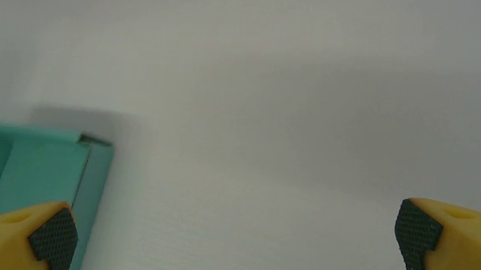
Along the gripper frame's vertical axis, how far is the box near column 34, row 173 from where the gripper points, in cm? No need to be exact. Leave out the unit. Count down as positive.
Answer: 11
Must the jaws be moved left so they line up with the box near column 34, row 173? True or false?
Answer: true
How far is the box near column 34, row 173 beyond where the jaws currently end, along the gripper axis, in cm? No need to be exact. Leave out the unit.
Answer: 14
